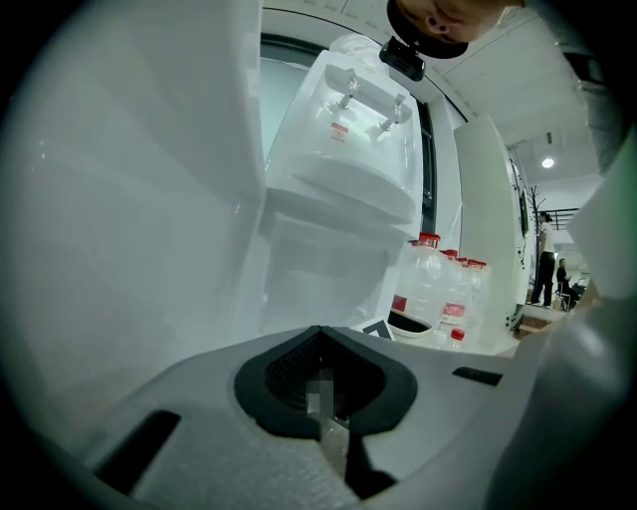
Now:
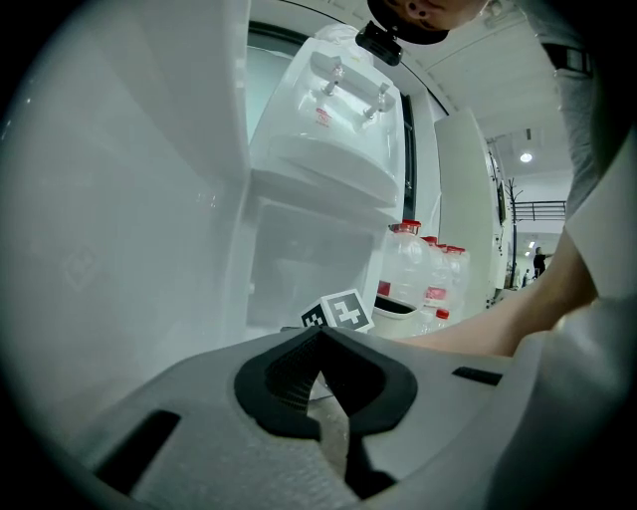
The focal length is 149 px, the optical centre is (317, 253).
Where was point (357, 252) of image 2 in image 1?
[372, 268]
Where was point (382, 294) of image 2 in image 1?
[397, 309]
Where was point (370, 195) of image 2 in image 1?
[385, 212]
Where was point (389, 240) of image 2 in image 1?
[407, 254]
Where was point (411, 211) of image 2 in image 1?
[431, 222]
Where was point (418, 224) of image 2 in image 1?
[437, 238]
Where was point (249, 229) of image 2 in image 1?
[264, 244]
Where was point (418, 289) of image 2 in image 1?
[435, 305]
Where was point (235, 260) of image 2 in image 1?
[250, 273]
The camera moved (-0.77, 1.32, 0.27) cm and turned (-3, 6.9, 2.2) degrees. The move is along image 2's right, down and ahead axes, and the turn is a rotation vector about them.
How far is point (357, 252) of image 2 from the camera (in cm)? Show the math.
In image 1: (372, 268)
Lens distortion: small
Without the rotation = (372, 268) rotated by (3, -6.9, -2.2) degrees = (353, 258)
Disparity in y = 258 - 252 = 6 px, too small to triangulate
Depth by eye ≈ 30.5 cm
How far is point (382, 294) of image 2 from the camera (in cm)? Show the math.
In image 1: (397, 309)
Lens distortion: too large to triangulate
Depth by eye ≈ 53.4 cm
